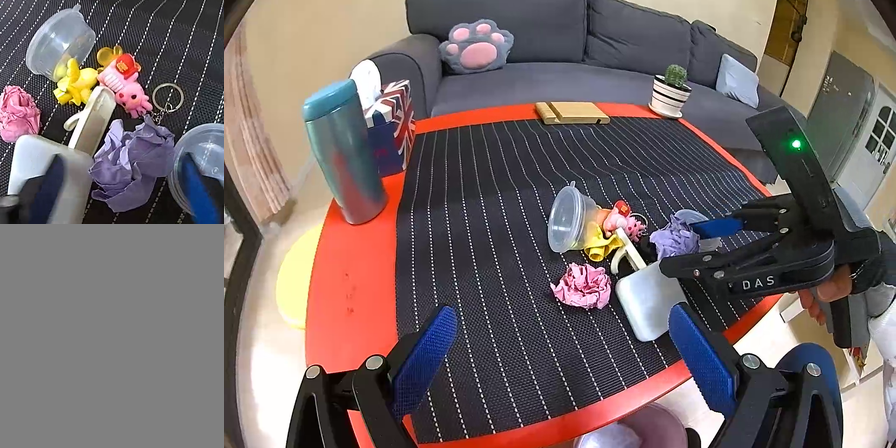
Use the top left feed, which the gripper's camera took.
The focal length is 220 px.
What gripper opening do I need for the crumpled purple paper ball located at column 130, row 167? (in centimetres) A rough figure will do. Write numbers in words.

three centimetres

